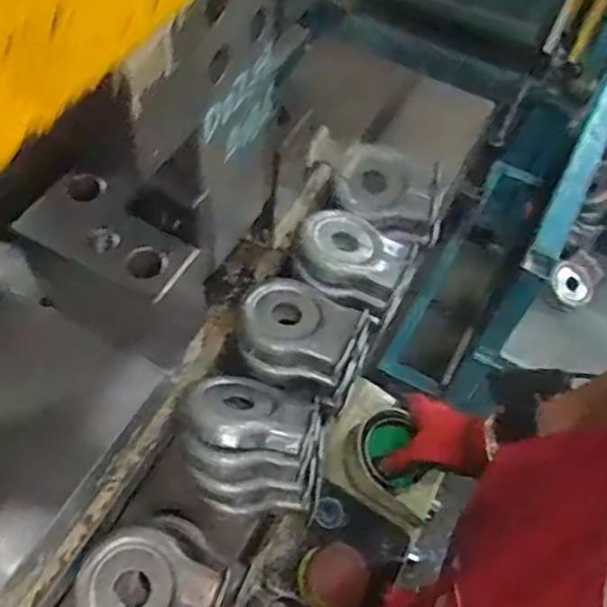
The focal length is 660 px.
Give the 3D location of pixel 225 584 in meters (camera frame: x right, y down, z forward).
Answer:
(-0.064, 0.232, 0.539)

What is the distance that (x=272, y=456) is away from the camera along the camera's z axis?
570 mm

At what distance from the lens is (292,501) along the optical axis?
23.22 inches

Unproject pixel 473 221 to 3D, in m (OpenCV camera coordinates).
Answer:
(0.457, -0.221, 1.786)

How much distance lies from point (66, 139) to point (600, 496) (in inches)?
15.82

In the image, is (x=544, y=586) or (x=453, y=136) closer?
(x=544, y=586)

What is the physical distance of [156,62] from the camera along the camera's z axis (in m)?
0.327

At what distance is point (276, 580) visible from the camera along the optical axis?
587mm

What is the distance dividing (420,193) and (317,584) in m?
0.414

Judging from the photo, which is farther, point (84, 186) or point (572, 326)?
point (572, 326)

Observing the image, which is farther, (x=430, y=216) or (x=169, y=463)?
(x=430, y=216)

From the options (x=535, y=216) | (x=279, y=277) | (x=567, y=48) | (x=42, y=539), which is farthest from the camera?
(x=535, y=216)

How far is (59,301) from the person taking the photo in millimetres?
556

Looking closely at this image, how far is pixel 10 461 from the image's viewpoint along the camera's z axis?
495mm

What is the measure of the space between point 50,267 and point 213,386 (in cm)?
18.3

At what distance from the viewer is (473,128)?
960 millimetres

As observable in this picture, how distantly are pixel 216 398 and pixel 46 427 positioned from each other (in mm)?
153

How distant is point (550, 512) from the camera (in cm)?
27.8

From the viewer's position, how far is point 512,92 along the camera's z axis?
5.003ft

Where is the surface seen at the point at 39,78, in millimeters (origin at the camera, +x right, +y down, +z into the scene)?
(-79, -67, 195)

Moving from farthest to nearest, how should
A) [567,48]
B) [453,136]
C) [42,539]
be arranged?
[453,136], [567,48], [42,539]

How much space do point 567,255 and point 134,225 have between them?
2.992 ft

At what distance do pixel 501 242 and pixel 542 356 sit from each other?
0.758 meters
